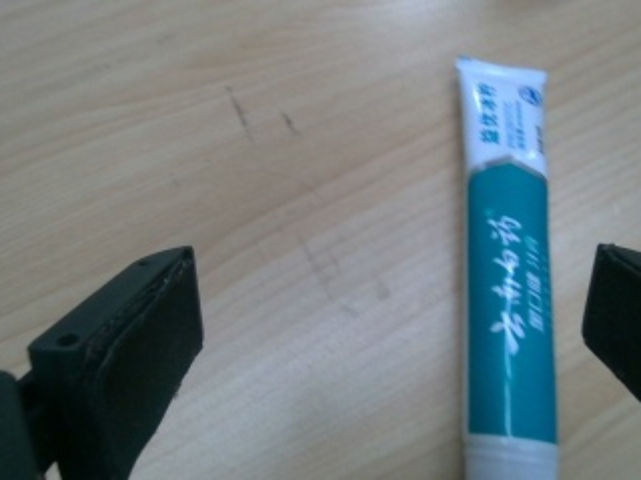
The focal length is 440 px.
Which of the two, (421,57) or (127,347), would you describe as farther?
(421,57)

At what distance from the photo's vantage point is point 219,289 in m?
0.19

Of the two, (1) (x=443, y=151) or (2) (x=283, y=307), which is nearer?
(2) (x=283, y=307)

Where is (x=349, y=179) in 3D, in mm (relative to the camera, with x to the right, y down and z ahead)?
(14, -29, 205)

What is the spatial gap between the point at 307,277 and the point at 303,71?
11.9cm

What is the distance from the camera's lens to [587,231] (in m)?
0.18

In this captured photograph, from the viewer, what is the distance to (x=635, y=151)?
197 mm

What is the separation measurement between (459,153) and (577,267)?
0.07 metres

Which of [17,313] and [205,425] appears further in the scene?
[17,313]

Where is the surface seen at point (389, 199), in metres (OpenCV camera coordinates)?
(0.032, -0.019, 0.199)

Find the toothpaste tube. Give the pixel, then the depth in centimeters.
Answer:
[513, 279], 15.2 centimeters

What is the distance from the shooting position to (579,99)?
21.2 cm

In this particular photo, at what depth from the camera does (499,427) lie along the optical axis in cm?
13.3

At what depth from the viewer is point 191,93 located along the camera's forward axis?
23.7cm

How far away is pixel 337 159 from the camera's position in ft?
0.69

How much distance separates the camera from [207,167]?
0.22m

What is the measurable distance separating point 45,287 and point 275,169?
0.377ft

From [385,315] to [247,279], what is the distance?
0.06m
